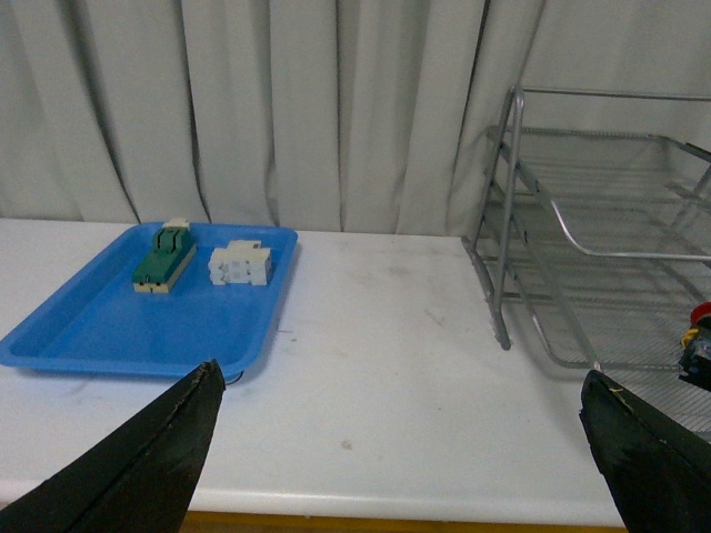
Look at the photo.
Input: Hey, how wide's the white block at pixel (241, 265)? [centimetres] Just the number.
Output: 8.1
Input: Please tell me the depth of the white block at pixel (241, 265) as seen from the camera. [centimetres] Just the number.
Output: 59.3
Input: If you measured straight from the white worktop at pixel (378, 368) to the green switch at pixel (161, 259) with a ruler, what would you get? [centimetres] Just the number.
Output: 33.8
